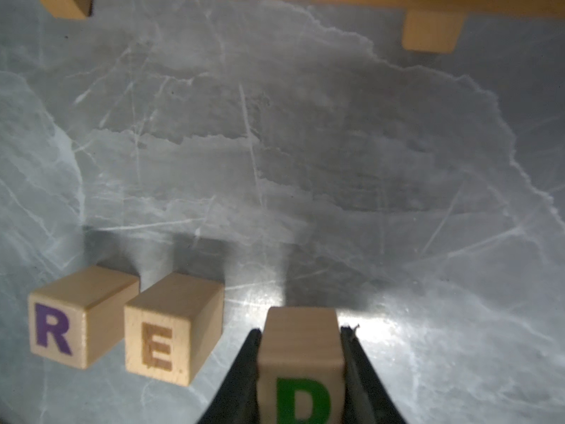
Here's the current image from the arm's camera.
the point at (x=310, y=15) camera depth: 9 cm.
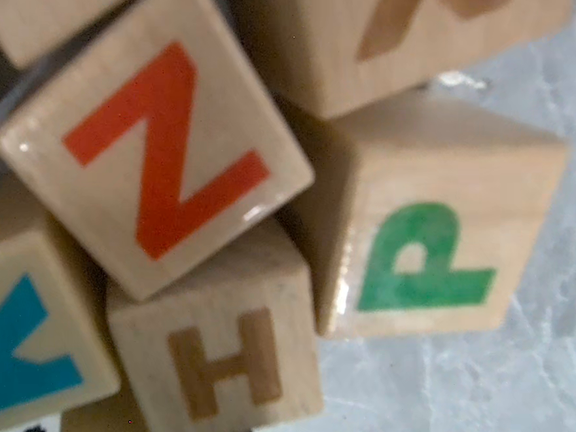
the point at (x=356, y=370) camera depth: 12 cm.
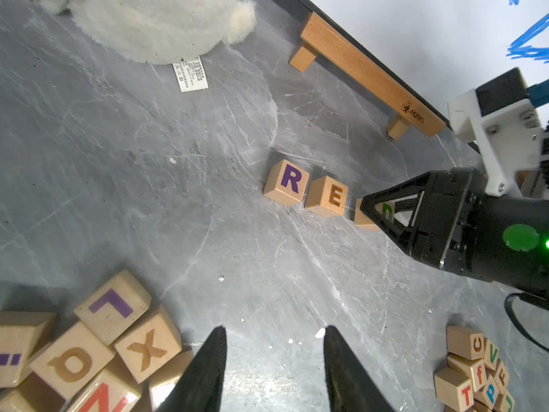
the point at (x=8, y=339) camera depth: 12 cm.
